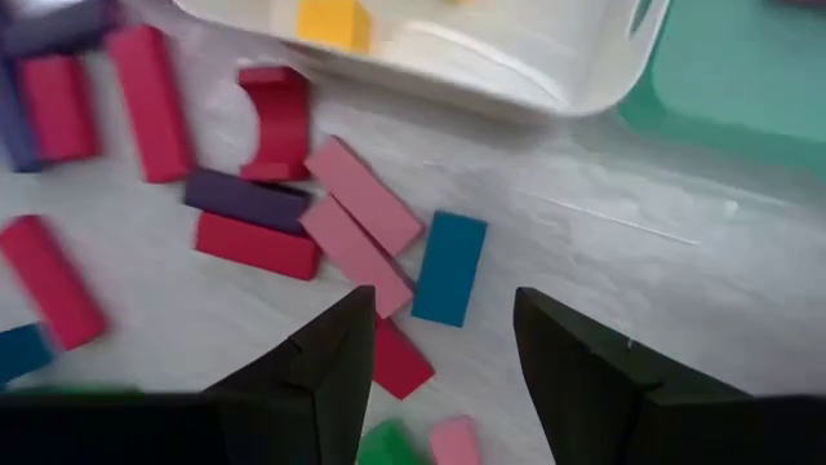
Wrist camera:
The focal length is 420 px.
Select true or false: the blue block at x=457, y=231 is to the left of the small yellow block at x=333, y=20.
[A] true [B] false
[B] false
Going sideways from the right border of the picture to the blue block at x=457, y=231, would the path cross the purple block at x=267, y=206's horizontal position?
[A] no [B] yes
[A] no
